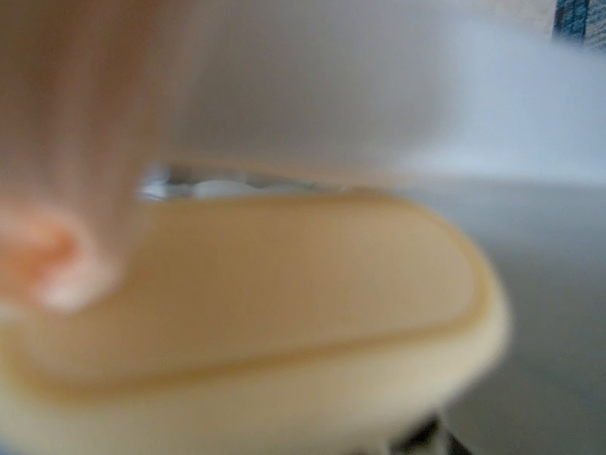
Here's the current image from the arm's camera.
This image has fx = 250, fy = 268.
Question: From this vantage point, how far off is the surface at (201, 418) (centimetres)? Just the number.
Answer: 5.2

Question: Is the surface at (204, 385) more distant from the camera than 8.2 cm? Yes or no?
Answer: no

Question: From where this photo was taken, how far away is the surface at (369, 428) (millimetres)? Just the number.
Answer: 68

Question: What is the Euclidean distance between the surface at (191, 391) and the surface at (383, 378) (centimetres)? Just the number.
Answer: 5.9

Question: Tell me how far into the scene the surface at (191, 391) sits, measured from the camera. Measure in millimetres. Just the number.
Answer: 75

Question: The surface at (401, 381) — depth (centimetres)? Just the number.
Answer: 7.1

